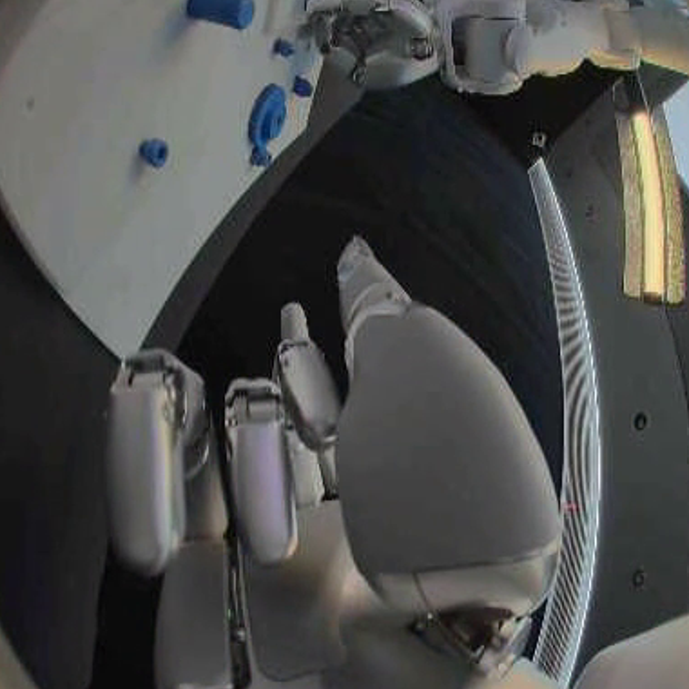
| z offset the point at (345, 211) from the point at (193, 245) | 56.0 centimeters |
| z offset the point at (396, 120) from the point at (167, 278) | 88.6 centimeters |
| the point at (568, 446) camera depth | 95.8 centimeters |
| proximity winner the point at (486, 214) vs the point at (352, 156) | the point at (352, 156) |
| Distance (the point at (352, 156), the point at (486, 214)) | 79.7 centimeters |
